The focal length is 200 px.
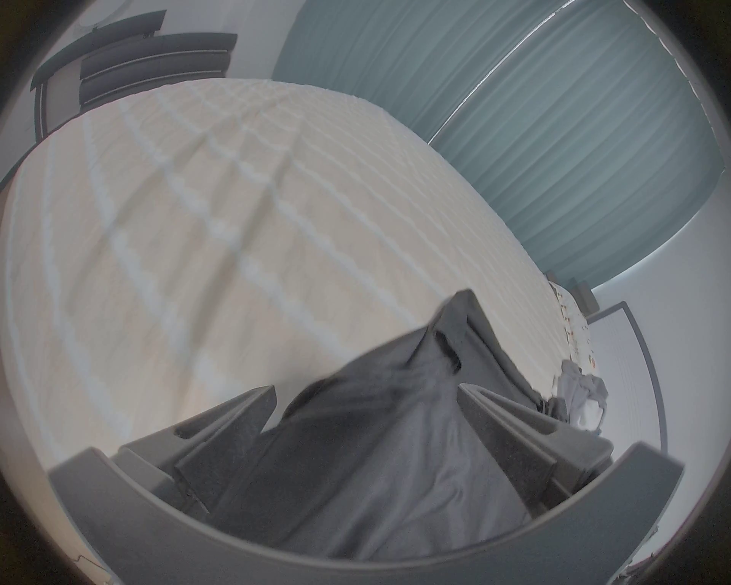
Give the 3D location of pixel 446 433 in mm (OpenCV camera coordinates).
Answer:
(81, 138, 160)

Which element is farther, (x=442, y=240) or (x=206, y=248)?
(x=442, y=240)

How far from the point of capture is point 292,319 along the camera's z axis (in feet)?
0.479

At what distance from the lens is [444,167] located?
74.3 centimetres

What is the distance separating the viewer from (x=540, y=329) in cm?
47.1

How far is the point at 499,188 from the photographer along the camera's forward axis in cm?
108.3

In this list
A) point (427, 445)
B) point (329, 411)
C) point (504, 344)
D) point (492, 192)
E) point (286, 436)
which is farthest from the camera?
point (492, 192)

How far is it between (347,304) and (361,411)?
9.0 cm

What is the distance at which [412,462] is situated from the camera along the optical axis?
13.1 cm

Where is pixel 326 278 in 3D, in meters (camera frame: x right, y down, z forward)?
(-0.034, -0.012, 0.178)

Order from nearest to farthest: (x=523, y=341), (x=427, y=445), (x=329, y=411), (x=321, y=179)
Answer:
(x=329, y=411) < (x=427, y=445) < (x=321, y=179) < (x=523, y=341)

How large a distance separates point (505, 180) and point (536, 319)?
1072 millimetres

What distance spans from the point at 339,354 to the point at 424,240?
231mm

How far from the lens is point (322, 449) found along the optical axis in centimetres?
10.8

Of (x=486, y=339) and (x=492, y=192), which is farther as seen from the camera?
(x=492, y=192)

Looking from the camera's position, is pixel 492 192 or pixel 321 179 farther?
pixel 492 192

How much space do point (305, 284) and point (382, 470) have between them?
6.39 inches

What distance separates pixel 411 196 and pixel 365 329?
30.4cm

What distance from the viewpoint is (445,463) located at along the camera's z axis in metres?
0.143

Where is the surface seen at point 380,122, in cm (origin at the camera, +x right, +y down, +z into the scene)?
(6.3, -66.2, 62.1)

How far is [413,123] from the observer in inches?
42.44

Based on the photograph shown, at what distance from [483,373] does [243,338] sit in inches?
10.60

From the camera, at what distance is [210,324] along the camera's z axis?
113mm
